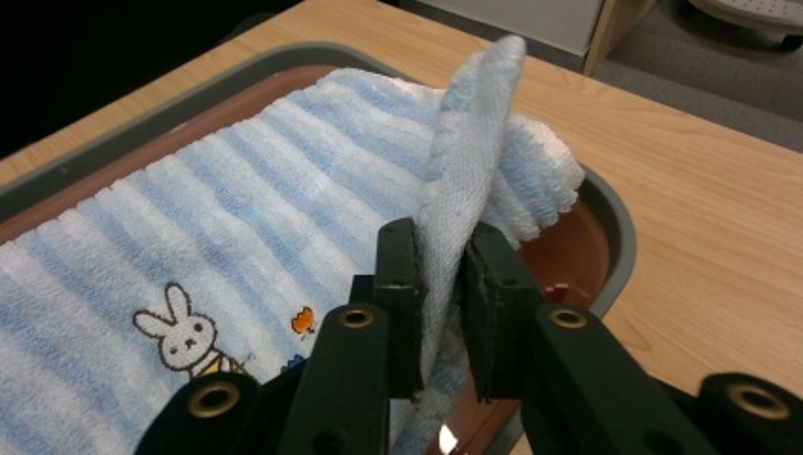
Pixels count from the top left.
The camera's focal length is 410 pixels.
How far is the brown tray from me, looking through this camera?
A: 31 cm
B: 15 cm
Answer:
B
